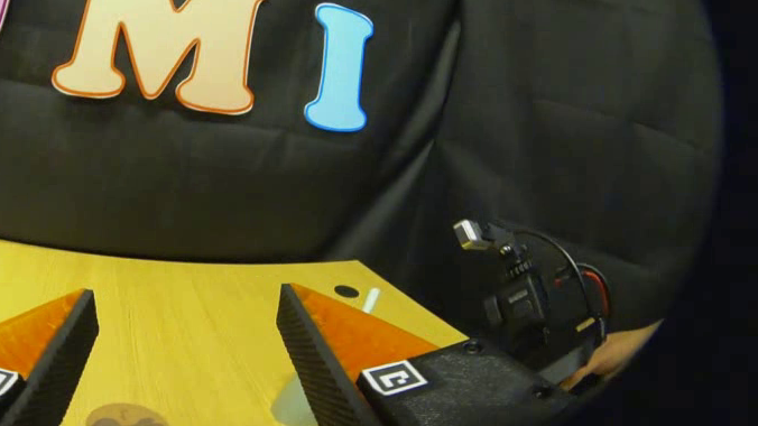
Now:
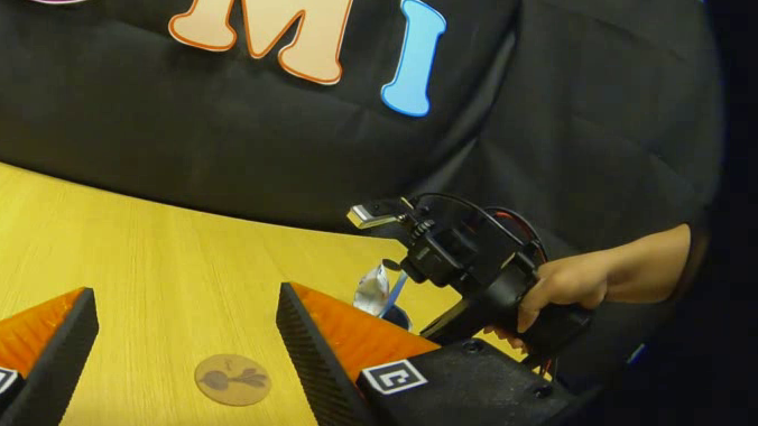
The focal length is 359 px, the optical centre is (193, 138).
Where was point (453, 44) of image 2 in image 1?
[386, 46]
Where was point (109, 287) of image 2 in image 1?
hidden
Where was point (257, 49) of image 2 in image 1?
[150, 89]
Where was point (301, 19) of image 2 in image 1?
[196, 49]
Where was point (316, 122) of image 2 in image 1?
[234, 155]
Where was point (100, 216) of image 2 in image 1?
[17, 271]
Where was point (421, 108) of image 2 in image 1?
[356, 121]
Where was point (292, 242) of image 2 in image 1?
[224, 279]
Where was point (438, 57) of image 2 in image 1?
[369, 63]
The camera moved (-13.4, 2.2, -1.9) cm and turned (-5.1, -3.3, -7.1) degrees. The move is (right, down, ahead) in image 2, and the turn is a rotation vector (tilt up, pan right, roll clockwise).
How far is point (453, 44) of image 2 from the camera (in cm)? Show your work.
Match in image 1: (386, 46)
Lens distortion: too large to triangulate
Depth by eye ~ 73.2 cm
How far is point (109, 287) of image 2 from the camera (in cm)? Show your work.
Match in image 1: hidden, so can't triangulate
Depth by eye ~ 39.0 cm
